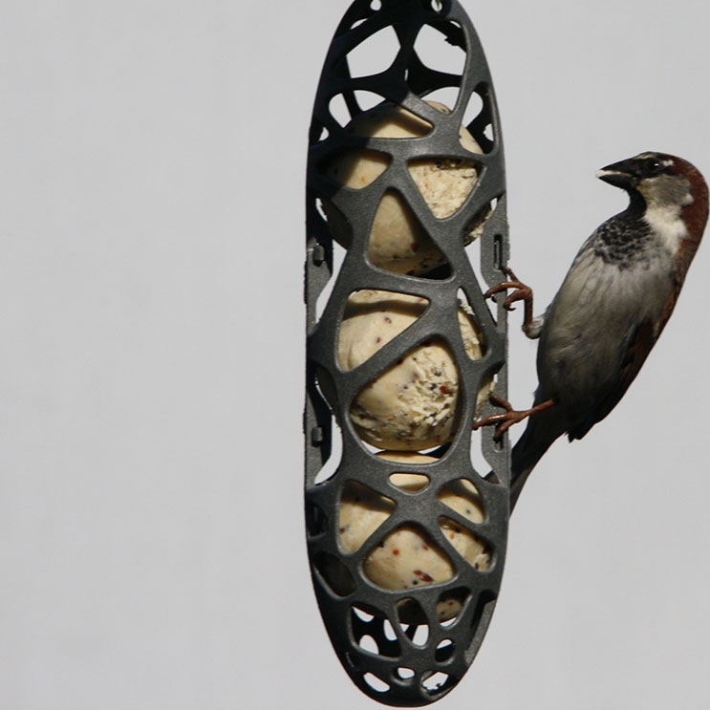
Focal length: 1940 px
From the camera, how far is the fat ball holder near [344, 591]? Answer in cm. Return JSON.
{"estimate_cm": 70.6}
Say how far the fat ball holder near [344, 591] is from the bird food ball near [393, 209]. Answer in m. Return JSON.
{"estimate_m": 0.141}
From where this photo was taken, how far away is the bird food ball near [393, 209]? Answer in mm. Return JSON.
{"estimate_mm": 687}
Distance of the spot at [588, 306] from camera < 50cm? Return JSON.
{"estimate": false}
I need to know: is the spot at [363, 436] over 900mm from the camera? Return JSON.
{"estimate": false}
